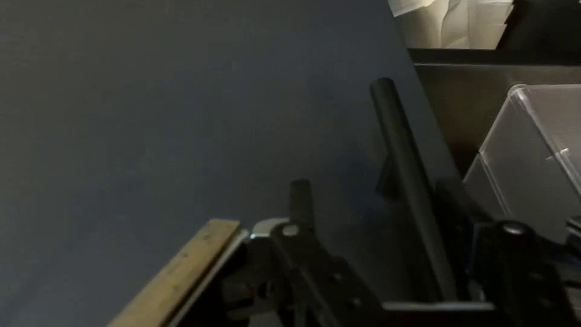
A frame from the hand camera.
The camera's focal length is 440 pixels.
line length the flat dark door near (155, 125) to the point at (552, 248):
190 millimetres.
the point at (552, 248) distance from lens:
125 millimetres.
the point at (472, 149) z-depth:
365 millimetres.
